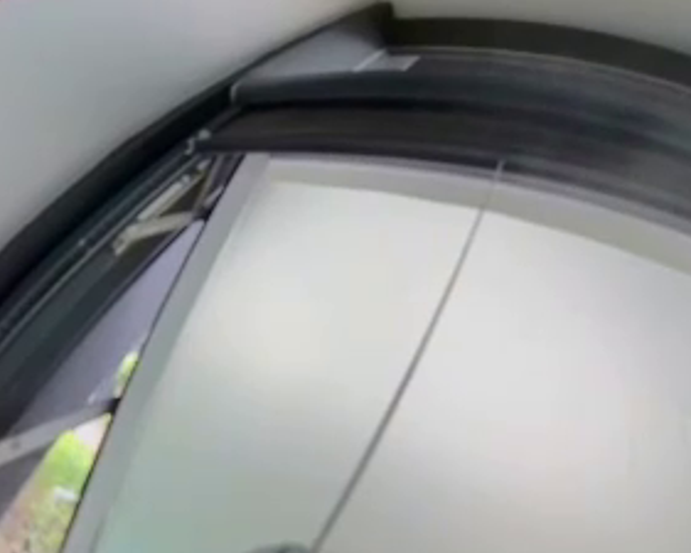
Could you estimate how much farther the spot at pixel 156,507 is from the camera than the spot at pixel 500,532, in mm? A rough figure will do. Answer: 97 millimetres.
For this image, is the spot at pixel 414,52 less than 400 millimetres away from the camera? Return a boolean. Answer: False
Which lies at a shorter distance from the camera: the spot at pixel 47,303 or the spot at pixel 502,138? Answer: The spot at pixel 47,303.
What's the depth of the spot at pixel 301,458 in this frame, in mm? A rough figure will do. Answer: 385 millimetres.
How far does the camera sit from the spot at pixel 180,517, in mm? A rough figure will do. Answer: 382 millimetres.
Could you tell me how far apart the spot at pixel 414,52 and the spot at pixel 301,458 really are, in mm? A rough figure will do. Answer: 1127 millimetres.
